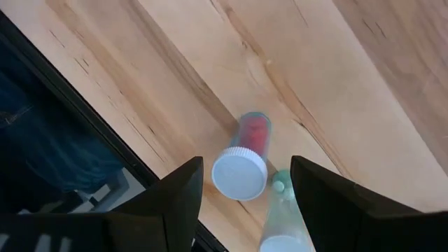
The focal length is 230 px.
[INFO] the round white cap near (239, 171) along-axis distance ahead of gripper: 0.6 centimetres
